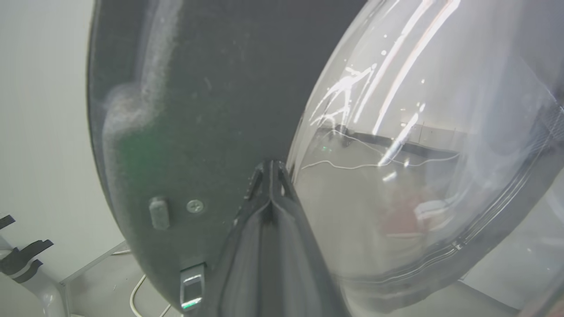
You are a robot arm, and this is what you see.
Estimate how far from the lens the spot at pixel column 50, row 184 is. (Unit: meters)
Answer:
0.563 meters.
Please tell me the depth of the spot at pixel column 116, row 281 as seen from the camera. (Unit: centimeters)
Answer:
76.3 centimeters.
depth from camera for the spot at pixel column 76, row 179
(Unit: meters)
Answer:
0.603 meters.
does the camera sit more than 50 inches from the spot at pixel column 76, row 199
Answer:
No.
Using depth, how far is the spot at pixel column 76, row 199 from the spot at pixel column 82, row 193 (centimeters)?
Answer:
2.4 centimeters.
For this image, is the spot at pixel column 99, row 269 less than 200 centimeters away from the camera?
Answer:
Yes.
